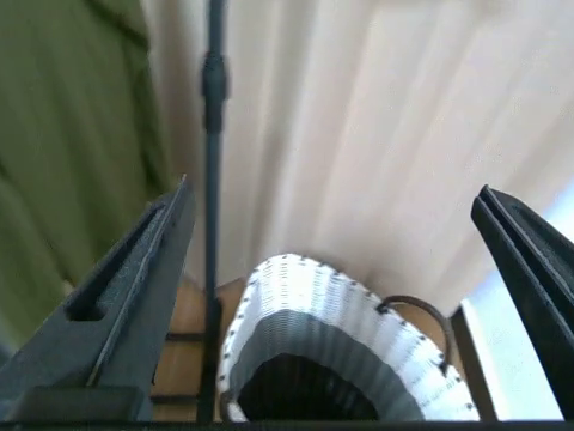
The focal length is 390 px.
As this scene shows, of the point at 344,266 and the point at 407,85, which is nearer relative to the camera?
the point at 407,85

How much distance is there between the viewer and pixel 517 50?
598 millimetres

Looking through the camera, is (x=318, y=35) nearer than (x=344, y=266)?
Yes

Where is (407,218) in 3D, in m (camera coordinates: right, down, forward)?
(0.276, 0.007, 0.890)

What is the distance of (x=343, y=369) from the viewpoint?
0.815 meters

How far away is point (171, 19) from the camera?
0.570 m

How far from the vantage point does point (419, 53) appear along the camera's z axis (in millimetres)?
617

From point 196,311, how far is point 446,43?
826mm

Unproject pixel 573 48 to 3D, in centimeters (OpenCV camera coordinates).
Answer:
(44.8, -26.2, 58.5)

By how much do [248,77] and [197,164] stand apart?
225 mm

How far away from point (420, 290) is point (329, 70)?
0.709 metres

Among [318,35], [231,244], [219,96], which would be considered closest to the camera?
[219,96]

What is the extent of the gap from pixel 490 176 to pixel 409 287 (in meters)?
0.429

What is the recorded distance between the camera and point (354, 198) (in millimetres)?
862

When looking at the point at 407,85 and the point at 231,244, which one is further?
the point at 231,244

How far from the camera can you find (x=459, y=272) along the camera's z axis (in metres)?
1.011

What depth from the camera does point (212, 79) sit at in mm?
413

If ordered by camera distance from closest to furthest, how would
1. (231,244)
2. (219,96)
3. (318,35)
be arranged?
(219,96) < (318,35) < (231,244)

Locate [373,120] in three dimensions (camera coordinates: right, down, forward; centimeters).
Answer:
(15.9, -17.5, 71.2)

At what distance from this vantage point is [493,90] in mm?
648

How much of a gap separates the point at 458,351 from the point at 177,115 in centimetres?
92.3

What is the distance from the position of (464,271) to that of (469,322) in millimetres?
144

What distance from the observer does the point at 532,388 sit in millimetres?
827
